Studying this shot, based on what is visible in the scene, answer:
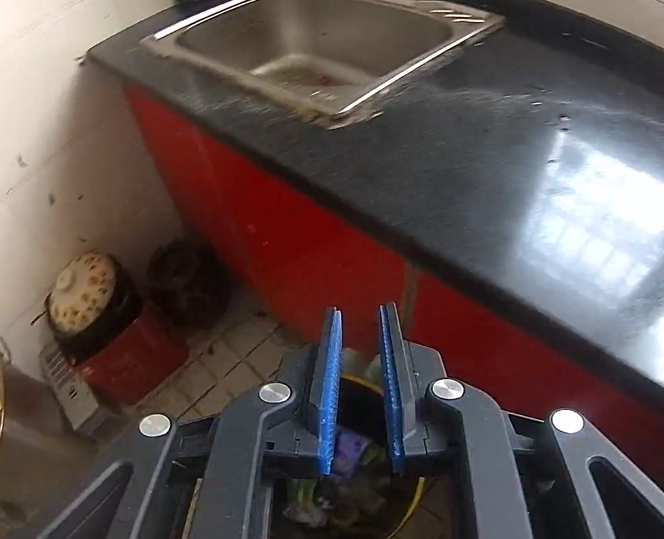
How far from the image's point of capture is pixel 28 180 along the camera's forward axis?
2.191 ft

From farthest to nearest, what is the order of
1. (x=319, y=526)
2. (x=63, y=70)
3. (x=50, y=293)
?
(x=50, y=293)
(x=63, y=70)
(x=319, y=526)

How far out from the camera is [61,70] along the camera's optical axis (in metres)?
0.59

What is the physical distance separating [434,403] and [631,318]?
20.8cm

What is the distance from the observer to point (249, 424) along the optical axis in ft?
0.23

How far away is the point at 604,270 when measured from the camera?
0.22 m

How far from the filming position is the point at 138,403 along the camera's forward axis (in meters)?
0.96

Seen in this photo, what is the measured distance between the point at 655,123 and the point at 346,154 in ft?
1.22

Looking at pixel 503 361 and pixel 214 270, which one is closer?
pixel 503 361

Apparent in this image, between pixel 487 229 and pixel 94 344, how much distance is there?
864 millimetres

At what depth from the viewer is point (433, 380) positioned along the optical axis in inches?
3.52

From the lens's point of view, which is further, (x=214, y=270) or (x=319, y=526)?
(x=214, y=270)

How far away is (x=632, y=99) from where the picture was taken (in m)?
0.34

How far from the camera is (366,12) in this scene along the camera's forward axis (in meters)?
0.56

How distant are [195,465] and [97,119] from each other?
3.016ft

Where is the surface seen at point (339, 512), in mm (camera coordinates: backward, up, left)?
(-526, -387, -5)

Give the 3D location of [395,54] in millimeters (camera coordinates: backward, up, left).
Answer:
(-579, 363, -105)

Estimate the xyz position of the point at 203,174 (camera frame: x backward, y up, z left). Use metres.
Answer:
(-0.639, 0.162, 0.226)

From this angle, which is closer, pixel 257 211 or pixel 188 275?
pixel 257 211

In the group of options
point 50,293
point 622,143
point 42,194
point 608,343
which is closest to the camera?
point 608,343

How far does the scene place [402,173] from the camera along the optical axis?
0.29 m

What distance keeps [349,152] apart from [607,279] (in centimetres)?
22.3

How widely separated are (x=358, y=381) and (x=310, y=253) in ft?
0.58
